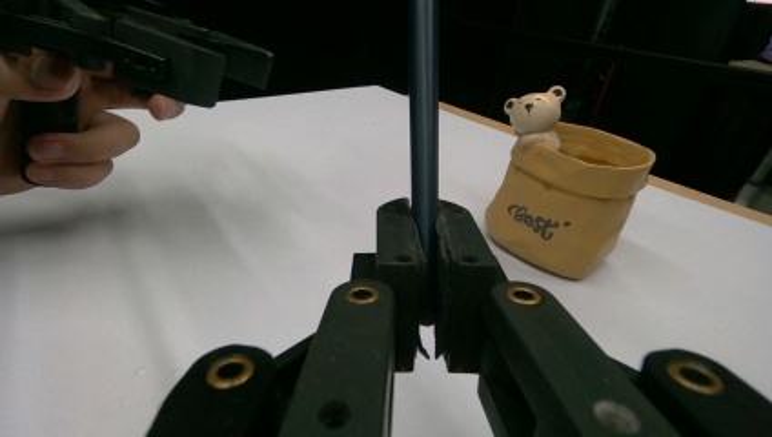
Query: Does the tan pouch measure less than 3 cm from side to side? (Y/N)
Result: N
